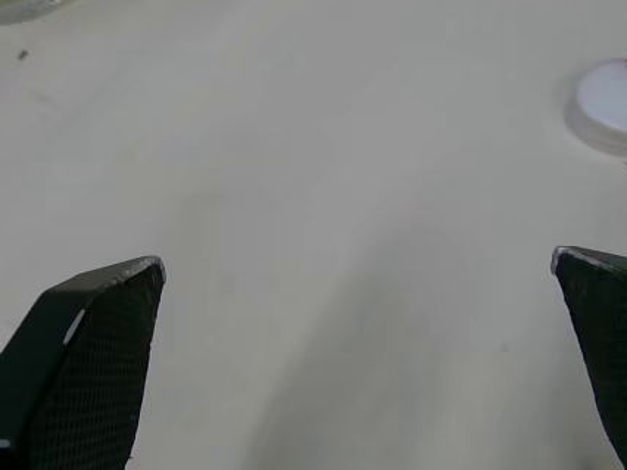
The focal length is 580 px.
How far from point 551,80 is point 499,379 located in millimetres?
122

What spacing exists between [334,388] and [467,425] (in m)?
0.04

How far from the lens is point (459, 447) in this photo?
0.14 meters

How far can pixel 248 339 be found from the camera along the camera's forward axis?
0.542 ft

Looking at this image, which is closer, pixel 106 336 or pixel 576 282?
pixel 106 336

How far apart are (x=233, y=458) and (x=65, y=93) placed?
17.8cm

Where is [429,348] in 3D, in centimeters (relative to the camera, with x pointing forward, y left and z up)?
(15.7, -3.1, -3.1)

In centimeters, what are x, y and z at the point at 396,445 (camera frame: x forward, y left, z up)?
(14.3, -2.0, -5.2)

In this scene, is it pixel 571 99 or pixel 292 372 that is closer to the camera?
pixel 292 372

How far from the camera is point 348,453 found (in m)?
0.14

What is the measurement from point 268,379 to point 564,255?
8.6cm

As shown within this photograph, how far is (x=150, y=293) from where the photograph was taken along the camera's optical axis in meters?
0.10

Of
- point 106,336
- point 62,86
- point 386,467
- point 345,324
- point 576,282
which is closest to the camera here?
point 106,336

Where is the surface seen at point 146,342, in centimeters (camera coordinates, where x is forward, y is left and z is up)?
(9.2, 2.7, -1.7)

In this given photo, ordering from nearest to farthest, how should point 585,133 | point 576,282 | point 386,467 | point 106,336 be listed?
point 106,336, point 576,282, point 386,467, point 585,133

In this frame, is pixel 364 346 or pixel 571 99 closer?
pixel 364 346

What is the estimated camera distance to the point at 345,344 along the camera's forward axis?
0.16 m

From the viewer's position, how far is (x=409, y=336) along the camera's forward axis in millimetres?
160

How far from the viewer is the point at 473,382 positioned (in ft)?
0.49

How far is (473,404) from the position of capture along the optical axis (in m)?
0.14

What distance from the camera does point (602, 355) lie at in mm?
89

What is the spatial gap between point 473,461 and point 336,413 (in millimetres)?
35
